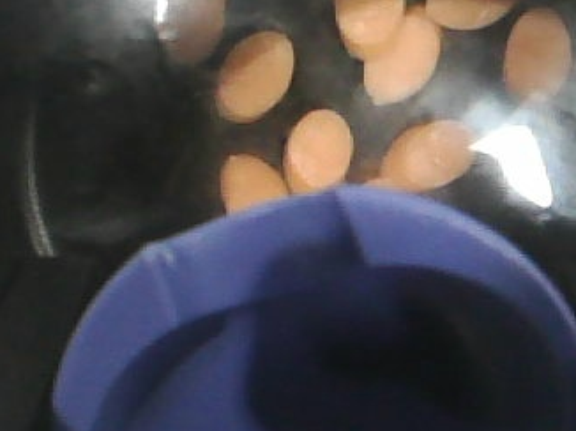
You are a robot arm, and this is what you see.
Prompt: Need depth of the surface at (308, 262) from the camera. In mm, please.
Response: 83 mm

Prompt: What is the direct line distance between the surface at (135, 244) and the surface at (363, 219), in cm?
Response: 11.9 cm

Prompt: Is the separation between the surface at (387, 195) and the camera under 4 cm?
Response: no

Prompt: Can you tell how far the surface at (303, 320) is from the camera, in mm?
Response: 87 mm

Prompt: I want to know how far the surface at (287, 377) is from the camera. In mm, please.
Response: 89 mm

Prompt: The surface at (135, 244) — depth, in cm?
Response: 19.3 cm

